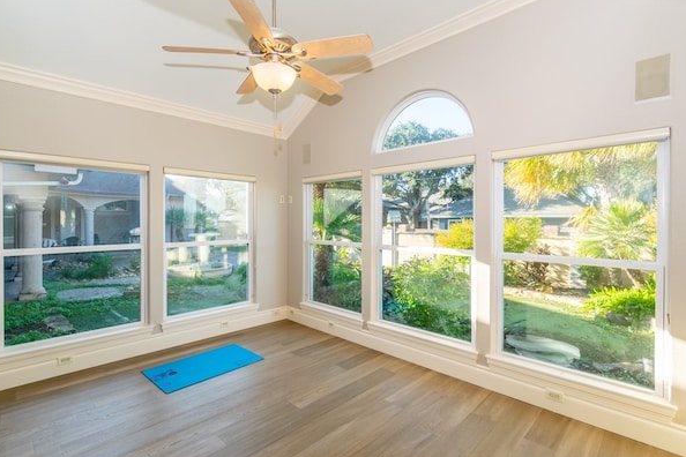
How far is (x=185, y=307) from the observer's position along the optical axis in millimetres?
4276

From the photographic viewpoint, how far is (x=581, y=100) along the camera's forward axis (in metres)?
2.54

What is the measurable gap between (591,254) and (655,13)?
68.4 inches

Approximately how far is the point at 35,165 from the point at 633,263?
535 centimetres

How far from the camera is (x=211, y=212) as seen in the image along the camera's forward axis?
4.51 meters

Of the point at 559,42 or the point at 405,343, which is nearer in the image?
the point at 559,42

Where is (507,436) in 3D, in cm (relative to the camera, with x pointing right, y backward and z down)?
(119, -240, 151)

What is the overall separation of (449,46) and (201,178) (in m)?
3.38

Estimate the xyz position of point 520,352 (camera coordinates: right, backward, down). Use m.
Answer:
(1.61, -3.00, 1.13)

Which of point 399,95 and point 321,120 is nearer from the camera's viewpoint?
point 399,95

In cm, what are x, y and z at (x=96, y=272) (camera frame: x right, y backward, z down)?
(-277, -362, 50)

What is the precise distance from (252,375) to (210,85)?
334 cm

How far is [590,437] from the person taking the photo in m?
2.40

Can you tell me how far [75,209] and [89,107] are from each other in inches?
43.0

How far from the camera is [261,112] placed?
15.0 ft

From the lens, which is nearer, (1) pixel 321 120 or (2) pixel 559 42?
(2) pixel 559 42

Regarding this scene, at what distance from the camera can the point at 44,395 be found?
114 inches

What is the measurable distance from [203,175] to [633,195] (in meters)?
4.47

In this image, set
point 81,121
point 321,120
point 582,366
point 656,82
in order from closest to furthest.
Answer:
point 656,82
point 582,366
point 81,121
point 321,120

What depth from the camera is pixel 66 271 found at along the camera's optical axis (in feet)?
11.3

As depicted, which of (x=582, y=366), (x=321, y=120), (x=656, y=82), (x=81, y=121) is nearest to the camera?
(x=656, y=82)

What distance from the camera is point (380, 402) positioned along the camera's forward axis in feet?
9.33

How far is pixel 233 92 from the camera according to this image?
162 inches
